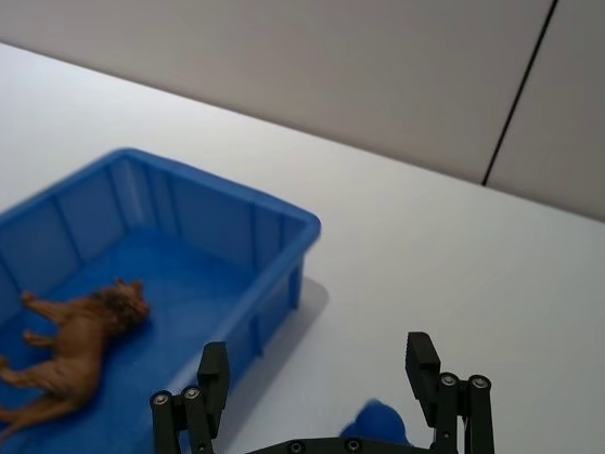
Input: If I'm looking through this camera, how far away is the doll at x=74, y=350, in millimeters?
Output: ~242 mm
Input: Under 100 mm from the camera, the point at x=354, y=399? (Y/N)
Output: N
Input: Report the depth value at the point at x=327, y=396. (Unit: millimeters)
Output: ~261 mm
